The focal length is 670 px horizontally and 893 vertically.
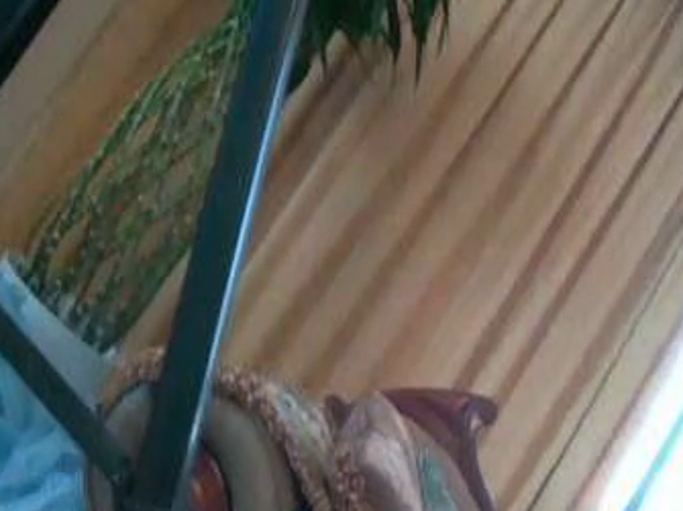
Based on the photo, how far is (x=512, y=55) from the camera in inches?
97.95

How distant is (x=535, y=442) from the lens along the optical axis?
2.207 metres

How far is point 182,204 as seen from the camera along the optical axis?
1894 millimetres

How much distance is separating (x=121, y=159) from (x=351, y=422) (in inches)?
33.04

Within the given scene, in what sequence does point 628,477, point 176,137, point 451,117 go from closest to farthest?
point 176,137
point 628,477
point 451,117

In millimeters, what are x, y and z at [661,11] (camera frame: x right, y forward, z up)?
(1247, 2503, 717)

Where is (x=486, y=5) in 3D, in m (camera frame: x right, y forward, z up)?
(0.556, 2.534, 0.714)

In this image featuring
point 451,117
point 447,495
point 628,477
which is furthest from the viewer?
point 451,117

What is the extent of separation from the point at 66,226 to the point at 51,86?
0.816 meters

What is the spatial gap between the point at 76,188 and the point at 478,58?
4.754 feet

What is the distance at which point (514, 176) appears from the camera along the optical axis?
94.41 inches

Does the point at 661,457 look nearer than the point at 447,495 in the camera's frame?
No

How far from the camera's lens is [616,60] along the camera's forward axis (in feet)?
8.077

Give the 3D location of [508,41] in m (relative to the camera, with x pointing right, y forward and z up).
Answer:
(0.636, 2.499, 0.606)

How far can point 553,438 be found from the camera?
220.8 cm

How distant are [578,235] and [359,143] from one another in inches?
32.80

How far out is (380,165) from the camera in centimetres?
243.8

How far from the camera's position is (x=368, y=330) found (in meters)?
2.288

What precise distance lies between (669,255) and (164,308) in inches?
69.27

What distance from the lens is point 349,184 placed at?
242.7 centimetres

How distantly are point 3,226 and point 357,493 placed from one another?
1789 millimetres

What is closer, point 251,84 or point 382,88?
point 251,84
